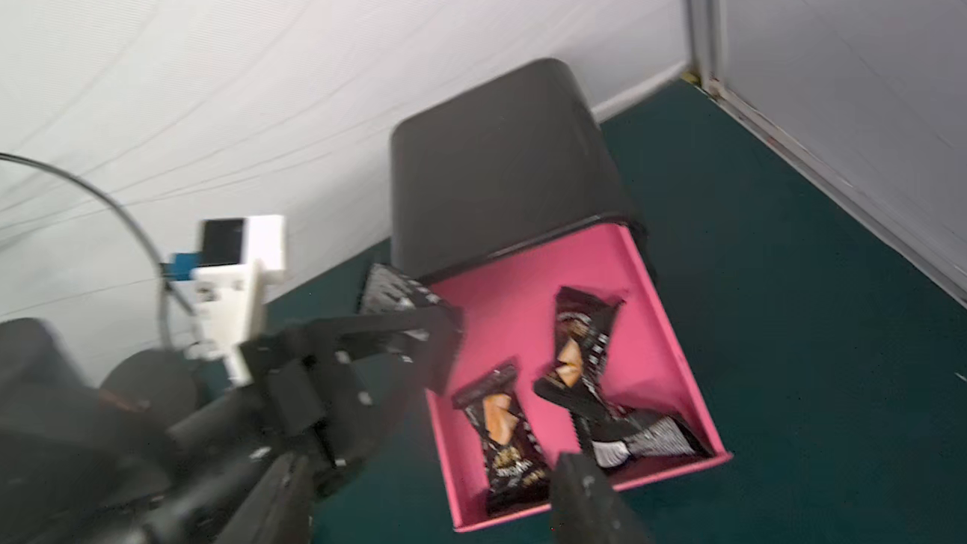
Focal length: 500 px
Gripper needs to go left or right to reach the pink plastic drawer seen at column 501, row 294? Tell me briefly.
=> Right, I think.
What's the forward offset of the pink plastic drawer from the fingertips along the tool axis? Give it in m. Tell me briefly.
=> Around 0.273 m forward.
